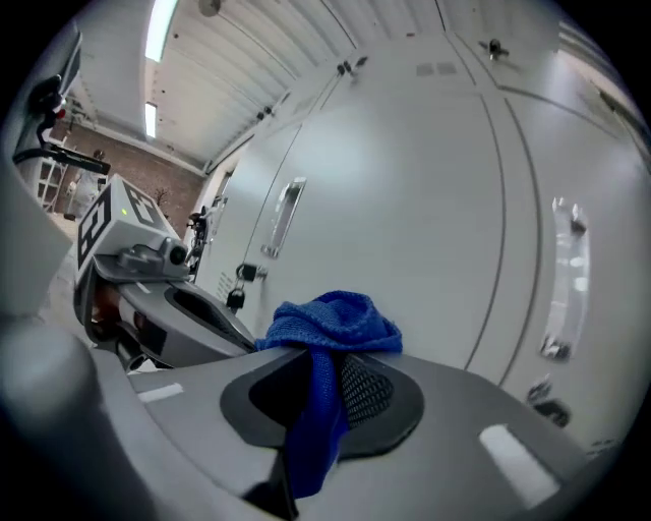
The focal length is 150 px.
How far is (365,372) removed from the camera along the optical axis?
2.64 inches

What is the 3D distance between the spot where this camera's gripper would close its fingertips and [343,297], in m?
0.03

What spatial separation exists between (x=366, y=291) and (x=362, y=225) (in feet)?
0.19

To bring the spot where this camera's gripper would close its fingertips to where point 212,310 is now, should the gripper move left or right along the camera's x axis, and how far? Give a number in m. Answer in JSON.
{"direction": "left", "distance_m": 0.092}

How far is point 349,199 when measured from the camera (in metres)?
0.15

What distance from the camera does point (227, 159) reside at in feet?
8.09

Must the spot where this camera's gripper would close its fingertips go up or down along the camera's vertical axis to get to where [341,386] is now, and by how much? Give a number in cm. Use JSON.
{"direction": "down", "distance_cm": 3.1}

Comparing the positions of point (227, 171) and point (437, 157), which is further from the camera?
point (227, 171)

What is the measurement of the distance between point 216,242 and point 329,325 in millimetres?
378

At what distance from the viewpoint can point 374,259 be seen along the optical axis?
120 millimetres

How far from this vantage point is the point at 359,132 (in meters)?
0.16

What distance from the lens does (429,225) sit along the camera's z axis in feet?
0.33

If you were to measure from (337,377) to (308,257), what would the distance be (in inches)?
4.31

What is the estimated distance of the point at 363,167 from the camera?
0.473ft

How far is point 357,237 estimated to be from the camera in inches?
5.22

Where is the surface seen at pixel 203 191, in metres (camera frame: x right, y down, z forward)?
(-2.949, -1.693, 2.973)

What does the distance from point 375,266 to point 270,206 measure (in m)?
0.19

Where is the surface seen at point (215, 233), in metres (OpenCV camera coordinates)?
(-0.297, -0.075, 0.359)

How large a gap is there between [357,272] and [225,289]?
25.3cm

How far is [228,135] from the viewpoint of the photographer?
6.901ft

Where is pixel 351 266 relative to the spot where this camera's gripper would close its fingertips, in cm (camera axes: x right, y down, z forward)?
(2.9, -4.9, 2.4)

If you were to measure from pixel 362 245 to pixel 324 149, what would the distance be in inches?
6.12

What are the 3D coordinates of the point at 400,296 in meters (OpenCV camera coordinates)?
(0.054, 0.025, 0.103)

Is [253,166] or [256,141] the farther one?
[256,141]

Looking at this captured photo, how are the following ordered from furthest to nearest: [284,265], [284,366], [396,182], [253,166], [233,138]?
[233,138], [253,166], [284,265], [396,182], [284,366]

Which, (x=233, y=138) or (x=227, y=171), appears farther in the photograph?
(x=227, y=171)

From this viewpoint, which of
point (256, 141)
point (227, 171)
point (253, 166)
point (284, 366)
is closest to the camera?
point (284, 366)
